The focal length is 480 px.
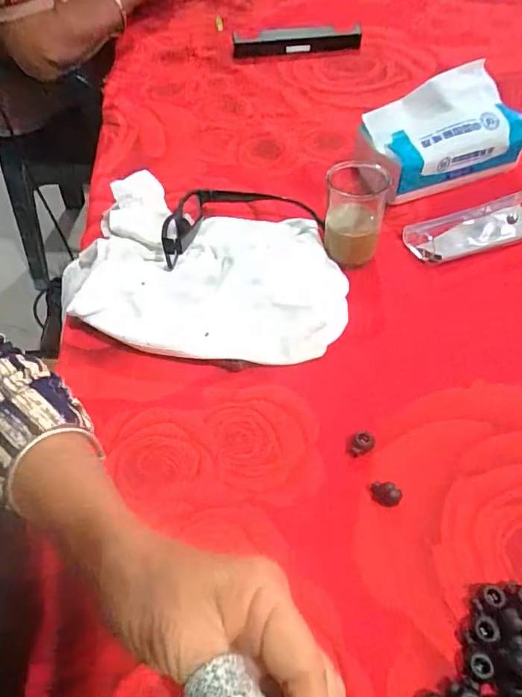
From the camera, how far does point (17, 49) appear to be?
2.417 feet

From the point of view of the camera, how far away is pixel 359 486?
0.320m

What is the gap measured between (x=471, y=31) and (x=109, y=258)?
0.695m

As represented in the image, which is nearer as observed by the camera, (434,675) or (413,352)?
(434,675)

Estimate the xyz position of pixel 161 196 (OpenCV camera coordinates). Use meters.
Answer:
(-0.096, -0.145, 0.476)

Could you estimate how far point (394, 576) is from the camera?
28.2 centimetres

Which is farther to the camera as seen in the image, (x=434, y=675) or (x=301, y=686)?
(x=434, y=675)

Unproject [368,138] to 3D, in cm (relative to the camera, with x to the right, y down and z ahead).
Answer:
(10.8, -21.0, 50.0)

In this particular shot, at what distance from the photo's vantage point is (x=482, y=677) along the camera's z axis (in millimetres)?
239

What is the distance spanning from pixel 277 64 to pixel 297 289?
1.632ft

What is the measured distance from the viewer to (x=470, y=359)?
38.1 cm

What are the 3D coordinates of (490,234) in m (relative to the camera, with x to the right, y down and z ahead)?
(0.210, -0.103, 0.447)

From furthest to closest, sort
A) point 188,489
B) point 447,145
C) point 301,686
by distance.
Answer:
1. point 447,145
2. point 188,489
3. point 301,686

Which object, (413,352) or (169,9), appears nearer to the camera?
(413,352)

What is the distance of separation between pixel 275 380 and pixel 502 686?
0.233 m

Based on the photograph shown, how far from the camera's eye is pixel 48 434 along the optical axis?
0.895ft

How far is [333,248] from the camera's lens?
17.48 inches

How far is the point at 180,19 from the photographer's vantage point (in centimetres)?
83.7

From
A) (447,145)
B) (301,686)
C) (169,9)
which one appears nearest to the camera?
(301,686)

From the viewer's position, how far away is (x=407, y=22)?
0.817 m

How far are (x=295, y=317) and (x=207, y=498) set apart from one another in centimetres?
15.7

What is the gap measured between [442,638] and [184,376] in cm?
24.8

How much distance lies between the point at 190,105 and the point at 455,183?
0.375 metres
